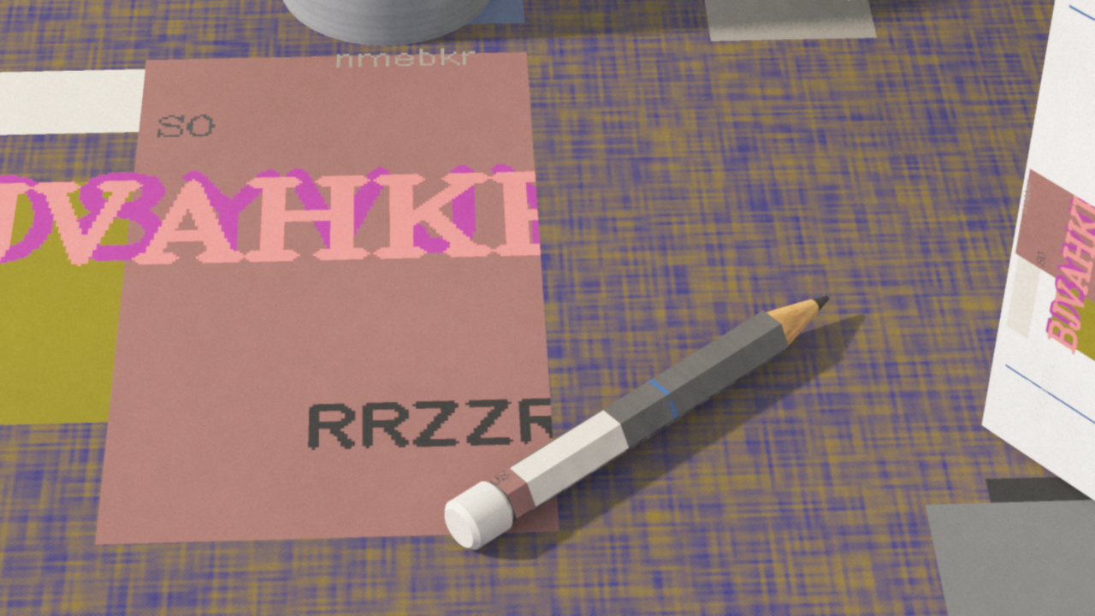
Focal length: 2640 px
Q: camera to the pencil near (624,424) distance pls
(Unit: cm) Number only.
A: 48.7
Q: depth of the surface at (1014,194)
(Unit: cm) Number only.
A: 55.0
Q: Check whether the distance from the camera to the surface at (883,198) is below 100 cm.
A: yes
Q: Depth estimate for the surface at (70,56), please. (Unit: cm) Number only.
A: 58.1
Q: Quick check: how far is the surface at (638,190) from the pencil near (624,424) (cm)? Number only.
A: 7.8
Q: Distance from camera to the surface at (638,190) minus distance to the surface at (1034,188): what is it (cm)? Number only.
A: 9.2
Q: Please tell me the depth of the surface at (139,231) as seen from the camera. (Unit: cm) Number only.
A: 53.8
